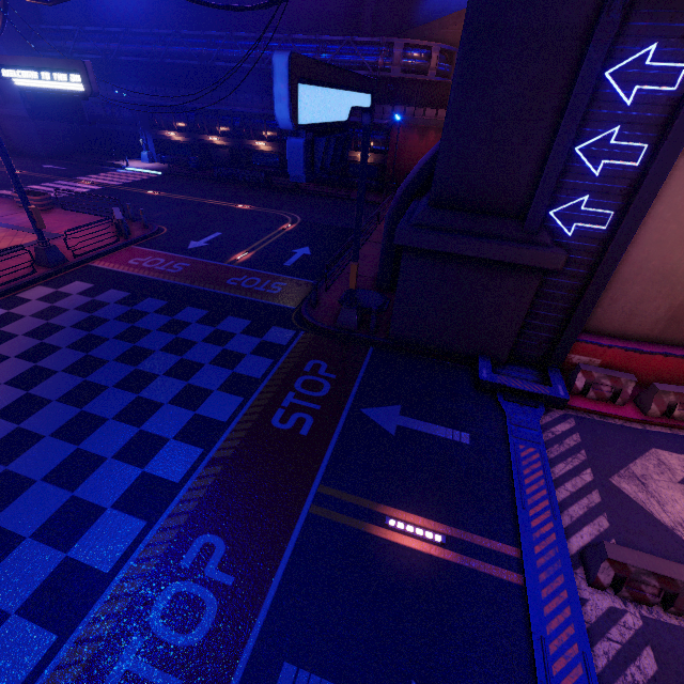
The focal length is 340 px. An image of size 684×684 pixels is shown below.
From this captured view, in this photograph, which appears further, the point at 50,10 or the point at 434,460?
the point at 50,10

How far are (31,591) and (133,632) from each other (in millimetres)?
1962

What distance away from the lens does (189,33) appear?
2828cm

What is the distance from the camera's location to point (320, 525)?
22.5 feet

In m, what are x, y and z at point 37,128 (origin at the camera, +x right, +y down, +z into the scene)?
(-30.62, -21.47, 34.44)

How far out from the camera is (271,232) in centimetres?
2119

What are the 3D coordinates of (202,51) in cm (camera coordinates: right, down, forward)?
(-1168, -2430, 2864)

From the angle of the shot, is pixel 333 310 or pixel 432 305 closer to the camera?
pixel 432 305

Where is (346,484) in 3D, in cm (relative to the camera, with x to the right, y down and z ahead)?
(11, 318, 762)

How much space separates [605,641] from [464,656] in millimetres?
2429

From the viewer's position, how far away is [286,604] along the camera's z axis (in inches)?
227

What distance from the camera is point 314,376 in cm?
1049

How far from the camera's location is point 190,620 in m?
5.50

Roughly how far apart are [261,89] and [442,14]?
17646 mm

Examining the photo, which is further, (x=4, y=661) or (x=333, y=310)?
(x=333, y=310)

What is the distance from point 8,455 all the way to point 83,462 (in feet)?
5.62

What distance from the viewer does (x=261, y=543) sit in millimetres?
6508

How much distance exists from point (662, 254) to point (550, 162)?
4.30 m

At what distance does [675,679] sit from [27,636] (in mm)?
9998

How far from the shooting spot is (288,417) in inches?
358

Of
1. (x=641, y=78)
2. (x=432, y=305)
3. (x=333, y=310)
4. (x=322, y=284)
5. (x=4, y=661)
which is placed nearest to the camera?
(x=4, y=661)

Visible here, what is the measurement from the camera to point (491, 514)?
726 cm

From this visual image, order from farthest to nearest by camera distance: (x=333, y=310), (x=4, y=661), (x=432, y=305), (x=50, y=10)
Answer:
(x=50, y=10)
(x=333, y=310)
(x=432, y=305)
(x=4, y=661)
